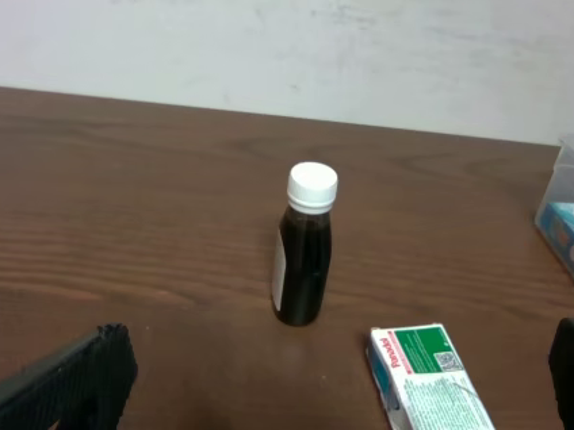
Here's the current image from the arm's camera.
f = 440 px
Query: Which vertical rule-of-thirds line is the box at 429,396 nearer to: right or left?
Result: Right.
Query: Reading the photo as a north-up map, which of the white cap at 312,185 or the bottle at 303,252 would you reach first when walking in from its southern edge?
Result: The bottle.
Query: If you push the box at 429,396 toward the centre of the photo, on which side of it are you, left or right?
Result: Right.
